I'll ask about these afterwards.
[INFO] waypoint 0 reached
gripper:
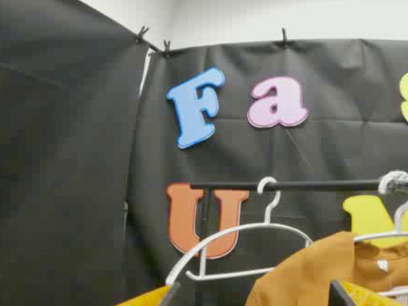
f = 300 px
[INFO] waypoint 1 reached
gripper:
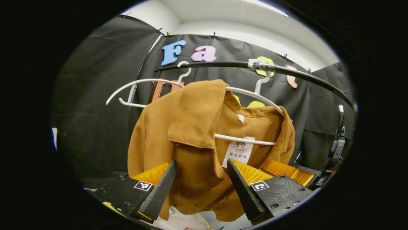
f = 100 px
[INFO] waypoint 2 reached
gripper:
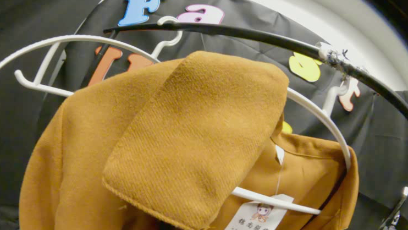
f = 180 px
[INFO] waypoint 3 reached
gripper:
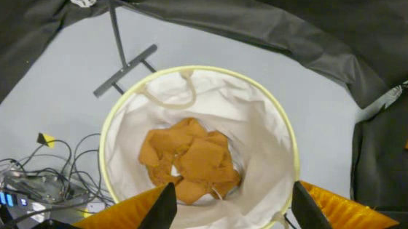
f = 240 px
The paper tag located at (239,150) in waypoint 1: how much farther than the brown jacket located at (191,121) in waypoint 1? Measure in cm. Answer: Something like 6.1 cm.
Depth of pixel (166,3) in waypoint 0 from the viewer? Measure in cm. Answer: Pixel (166,3) in waypoint 0 sits about 196.4 cm away.
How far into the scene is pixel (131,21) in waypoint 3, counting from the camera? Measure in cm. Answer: Maybe 91.7 cm.
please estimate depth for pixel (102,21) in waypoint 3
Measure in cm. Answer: Looks like 89.7 cm.
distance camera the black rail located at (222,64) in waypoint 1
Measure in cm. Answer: It's 19.5 cm away.
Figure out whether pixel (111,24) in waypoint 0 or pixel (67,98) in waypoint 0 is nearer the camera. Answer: Pretty sure it's pixel (67,98) in waypoint 0.
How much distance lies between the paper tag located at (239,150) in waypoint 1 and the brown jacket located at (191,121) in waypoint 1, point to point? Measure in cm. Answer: That's roughly 12.4 cm.
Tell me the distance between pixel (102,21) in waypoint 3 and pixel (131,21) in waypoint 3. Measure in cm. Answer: ~14.1 cm
